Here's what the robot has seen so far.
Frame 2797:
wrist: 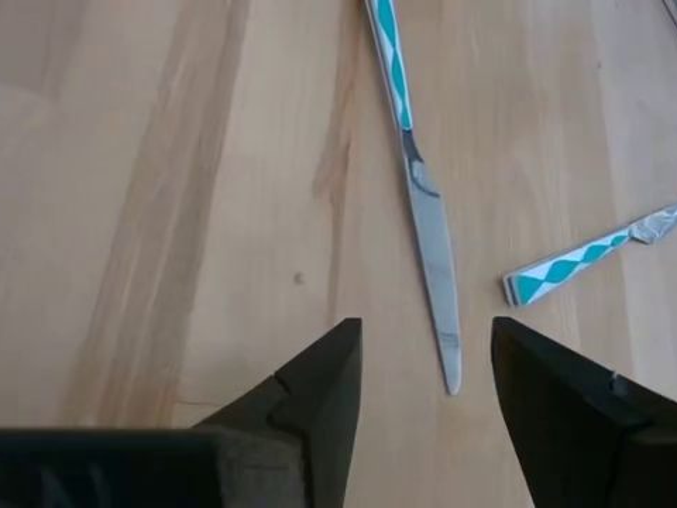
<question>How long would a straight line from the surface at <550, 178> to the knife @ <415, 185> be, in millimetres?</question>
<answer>101 millimetres</answer>
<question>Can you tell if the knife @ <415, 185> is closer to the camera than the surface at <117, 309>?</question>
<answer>No</answer>
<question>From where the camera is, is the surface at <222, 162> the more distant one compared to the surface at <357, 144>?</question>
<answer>No</answer>
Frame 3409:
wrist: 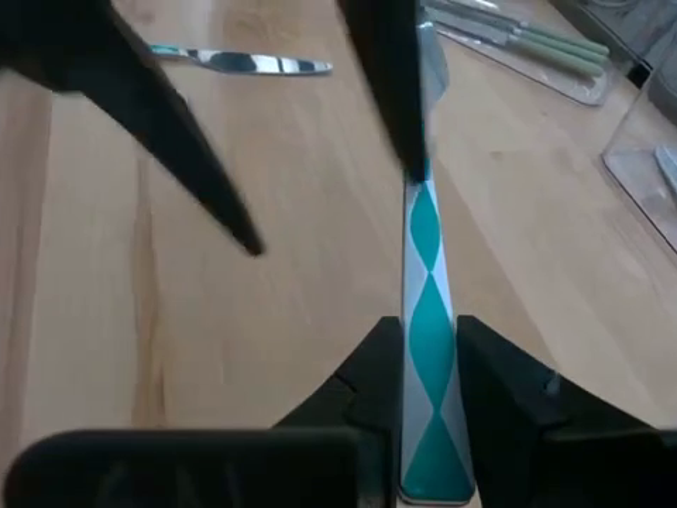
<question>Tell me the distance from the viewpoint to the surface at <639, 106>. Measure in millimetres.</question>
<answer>435 millimetres</answer>
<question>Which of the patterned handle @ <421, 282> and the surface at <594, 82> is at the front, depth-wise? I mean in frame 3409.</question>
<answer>The patterned handle @ <421, 282></answer>
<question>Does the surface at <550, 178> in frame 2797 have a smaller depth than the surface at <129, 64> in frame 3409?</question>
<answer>No</answer>
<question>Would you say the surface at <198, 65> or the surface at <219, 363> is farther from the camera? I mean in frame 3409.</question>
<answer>The surface at <198, 65></answer>
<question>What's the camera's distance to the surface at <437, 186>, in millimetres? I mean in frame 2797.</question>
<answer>199 millimetres</answer>
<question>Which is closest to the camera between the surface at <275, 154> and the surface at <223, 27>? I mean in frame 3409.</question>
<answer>The surface at <275, 154></answer>
